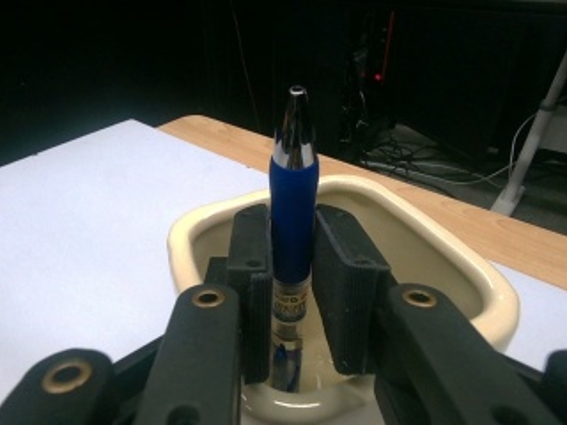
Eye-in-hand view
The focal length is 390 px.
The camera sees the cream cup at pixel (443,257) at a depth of 12.1 cm.
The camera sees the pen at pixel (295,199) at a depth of 8.3 cm.
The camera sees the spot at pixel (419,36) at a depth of 167.1 cm.
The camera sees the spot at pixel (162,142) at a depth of 42.3 cm.
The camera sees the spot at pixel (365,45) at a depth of 179.7 cm.
